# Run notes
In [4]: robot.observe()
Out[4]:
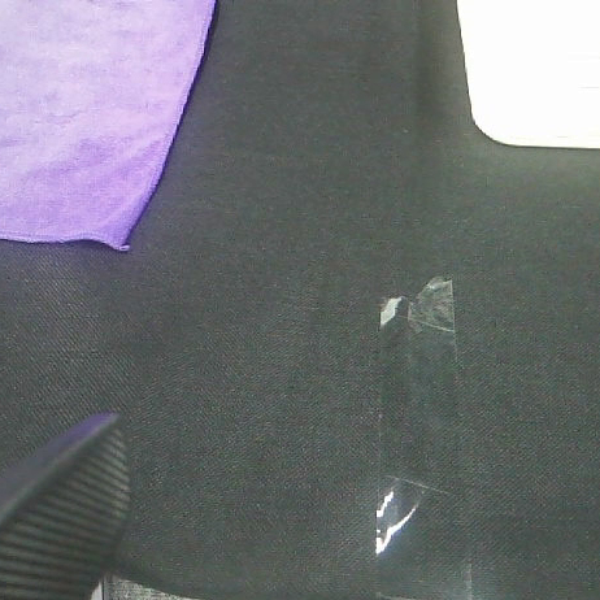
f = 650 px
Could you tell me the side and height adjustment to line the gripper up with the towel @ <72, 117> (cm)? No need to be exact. 20 to the left; 2 up
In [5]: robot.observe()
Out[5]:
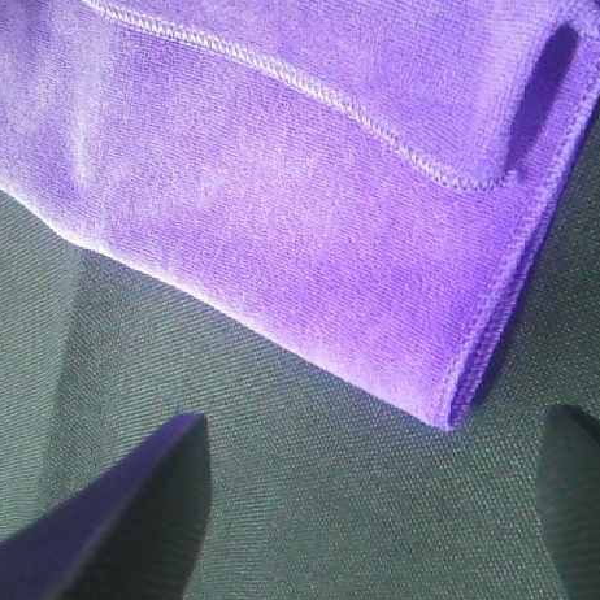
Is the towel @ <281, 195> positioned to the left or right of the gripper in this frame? left
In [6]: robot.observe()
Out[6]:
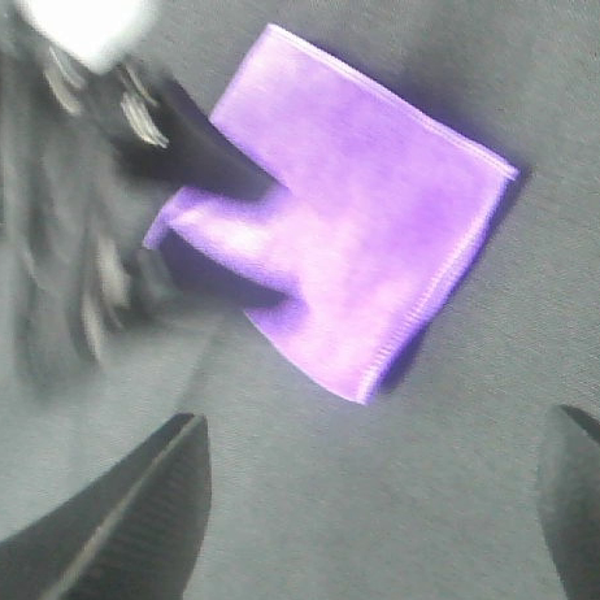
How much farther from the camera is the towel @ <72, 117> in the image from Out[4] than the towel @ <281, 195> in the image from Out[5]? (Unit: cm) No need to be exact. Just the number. 25
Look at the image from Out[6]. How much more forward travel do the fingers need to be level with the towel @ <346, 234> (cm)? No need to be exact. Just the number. 25
